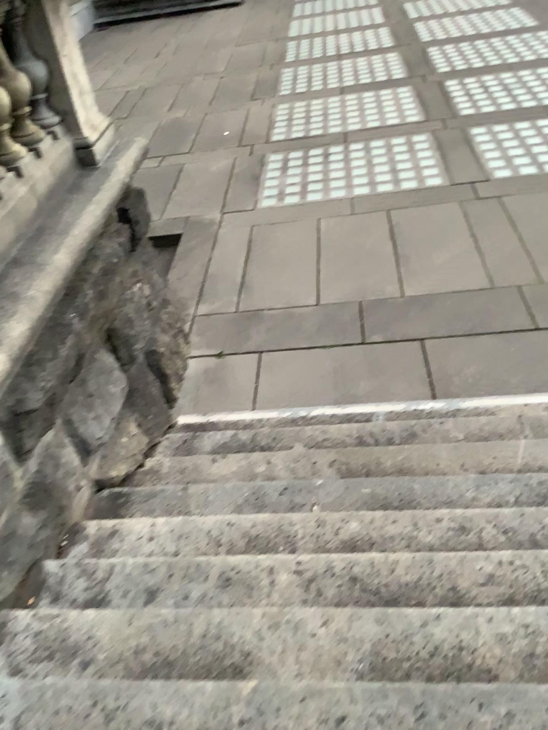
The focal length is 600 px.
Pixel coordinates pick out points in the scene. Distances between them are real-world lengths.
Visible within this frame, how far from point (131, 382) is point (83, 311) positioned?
841mm

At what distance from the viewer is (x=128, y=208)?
3.95 m

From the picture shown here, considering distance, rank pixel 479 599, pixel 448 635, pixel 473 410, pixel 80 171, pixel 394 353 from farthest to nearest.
1. pixel 394 353
2. pixel 473 410
3. pixel 80 171
4. pixel 479 599
5. pixel 448 635

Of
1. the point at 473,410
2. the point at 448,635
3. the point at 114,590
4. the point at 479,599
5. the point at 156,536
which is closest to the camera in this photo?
the point at 448,635

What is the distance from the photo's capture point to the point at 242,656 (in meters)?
1.99

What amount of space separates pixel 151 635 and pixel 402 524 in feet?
3.86

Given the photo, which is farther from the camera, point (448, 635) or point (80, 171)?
point (80, 171)

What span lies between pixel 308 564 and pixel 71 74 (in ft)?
9.72

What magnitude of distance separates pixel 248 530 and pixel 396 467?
0.96 meters

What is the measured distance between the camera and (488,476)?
3.05 meters

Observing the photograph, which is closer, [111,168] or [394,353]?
[111,168]

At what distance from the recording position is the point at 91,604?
7.77ft

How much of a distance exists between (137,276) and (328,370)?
164 cm

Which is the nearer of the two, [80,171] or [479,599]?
[479,599]

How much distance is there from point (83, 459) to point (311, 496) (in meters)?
1.19

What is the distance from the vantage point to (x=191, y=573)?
2488 mm

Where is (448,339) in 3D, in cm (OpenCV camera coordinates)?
(138, -14, 474)

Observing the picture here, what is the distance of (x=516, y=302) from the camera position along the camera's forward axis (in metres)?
4.94

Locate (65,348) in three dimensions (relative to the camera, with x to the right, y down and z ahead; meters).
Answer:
(-0.97, -0.04, 2.83)

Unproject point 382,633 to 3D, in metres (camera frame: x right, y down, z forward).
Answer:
(0.37, 0.93, 2.04)

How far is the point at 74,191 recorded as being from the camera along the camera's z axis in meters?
3.33

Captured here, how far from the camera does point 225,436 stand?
403 centimetres

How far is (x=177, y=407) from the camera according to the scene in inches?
175
